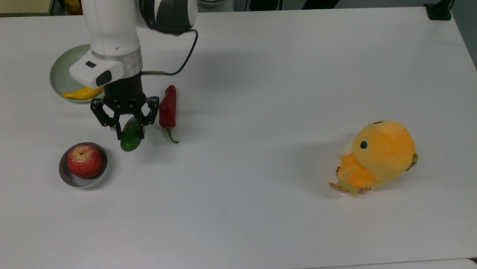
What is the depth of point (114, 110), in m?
0.694
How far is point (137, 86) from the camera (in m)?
0.659
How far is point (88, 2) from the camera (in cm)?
52.6
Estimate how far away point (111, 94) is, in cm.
64.8
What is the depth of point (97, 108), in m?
0.688
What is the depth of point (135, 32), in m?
0.592
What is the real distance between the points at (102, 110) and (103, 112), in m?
0.006
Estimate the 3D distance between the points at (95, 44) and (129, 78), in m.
0.090
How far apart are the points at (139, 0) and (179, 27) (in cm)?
8.3
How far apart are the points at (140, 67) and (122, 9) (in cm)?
12.2
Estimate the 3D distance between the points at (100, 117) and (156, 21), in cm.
23.9
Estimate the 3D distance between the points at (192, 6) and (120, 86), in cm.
20.2
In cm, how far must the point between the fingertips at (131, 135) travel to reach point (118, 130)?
3.8
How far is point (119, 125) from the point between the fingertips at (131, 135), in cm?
3.9
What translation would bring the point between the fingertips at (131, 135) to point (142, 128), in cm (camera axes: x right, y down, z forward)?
3.2, -1.7, -1.7
